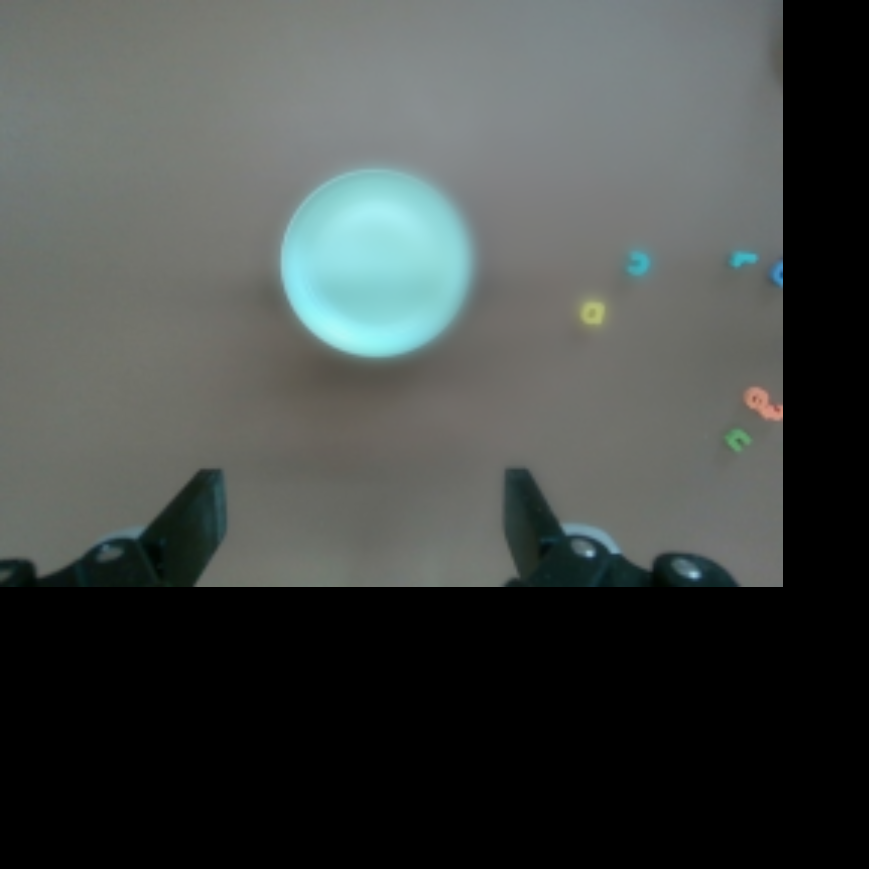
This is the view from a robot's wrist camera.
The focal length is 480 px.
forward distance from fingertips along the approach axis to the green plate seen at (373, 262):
35.5 centimetres.
